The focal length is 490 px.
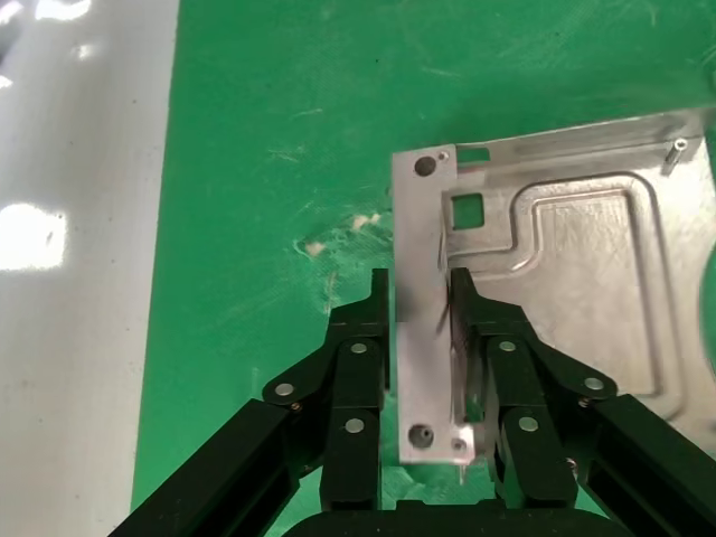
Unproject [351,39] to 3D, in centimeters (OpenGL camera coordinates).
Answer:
(-0.3, 11.7, -25.1)

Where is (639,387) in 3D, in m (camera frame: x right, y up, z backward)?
(0.104, -0.044, -0.172)

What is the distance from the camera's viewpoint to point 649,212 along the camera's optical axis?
184 millimetres

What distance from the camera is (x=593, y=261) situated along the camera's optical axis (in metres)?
0.187

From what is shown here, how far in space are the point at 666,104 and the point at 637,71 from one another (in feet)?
0.065

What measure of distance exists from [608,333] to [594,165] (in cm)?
6.9

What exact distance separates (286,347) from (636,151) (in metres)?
0.170

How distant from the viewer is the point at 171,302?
252mm

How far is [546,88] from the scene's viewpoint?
0.210 metres

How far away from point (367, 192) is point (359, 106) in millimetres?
46

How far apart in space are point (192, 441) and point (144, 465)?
29 millimetres

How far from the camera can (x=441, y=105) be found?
22.5 cm

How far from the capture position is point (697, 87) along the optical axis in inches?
7.47

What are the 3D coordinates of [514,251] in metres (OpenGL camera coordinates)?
(0.065, 0.007, -0.198)

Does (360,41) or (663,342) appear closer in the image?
(663,342)

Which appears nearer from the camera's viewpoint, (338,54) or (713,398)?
(713,398)

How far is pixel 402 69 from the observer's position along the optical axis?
237mm

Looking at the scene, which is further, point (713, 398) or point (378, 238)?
point (378, 238)

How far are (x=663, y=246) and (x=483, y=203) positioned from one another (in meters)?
0.072

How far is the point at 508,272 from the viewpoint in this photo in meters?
0.197

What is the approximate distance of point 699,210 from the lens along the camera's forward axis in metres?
0.179
